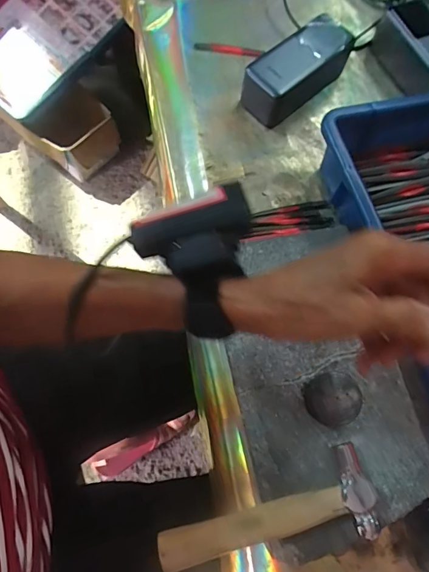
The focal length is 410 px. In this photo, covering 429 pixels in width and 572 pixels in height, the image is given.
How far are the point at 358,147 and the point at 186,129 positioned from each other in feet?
0.612

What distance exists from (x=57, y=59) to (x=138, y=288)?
898 mm

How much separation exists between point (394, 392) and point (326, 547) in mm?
124

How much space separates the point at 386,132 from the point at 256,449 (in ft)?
1.076

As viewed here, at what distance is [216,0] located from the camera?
20.86 inches

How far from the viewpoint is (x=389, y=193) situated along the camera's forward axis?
412mm

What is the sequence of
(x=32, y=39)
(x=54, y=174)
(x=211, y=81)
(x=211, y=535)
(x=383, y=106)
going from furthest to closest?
1. (x=54, y=174)
2. (x=32, y=39)
3. (x=211, y=81)
4. (x=383, y=106)
5. (x=211, y=535)

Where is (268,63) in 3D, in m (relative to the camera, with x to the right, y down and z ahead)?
(0.055, -0.229, 0.423)

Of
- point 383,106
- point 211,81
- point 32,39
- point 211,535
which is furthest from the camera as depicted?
point 32,39

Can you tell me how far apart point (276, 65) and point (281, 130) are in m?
0.067

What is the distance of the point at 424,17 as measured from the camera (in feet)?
1.484

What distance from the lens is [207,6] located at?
52.3 centimetres

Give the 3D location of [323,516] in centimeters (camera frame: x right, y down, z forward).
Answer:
(7.5, 15.8, 28.2)

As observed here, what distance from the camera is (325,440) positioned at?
0.312 m

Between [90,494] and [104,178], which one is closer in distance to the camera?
[90,494]

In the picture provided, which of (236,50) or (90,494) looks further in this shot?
(236,50)

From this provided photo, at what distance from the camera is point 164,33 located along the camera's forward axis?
0.504m

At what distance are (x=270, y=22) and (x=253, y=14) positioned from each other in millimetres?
24

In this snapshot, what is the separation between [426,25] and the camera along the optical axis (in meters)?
0.453

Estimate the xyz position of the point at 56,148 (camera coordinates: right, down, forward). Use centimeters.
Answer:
(-34.5, -30.1, 90.0)

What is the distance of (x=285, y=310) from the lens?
0.217 metres

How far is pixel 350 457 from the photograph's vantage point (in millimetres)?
292

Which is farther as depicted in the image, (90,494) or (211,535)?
(90,494)
